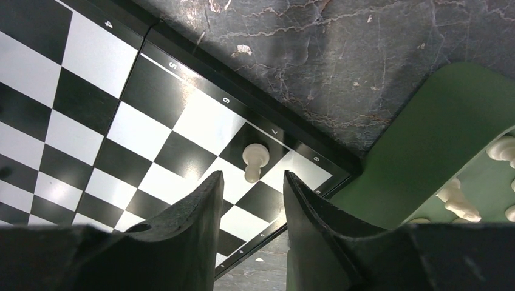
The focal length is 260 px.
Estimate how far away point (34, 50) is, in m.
0.13
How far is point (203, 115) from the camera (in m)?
0.15
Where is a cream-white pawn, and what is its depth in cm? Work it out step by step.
Pixel: (256, 154)
Edge pixels: (255, 143), (255, 182)
Size in the image = 182 - 143 = 39 px
True size ≈ 2.3 cm
Depth = focal length × true size / size in the image = 260 × 2.3 / 39 = 15.3 cm
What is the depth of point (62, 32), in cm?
12.6
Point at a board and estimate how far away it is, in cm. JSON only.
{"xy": [122, 124], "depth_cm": 15.5}
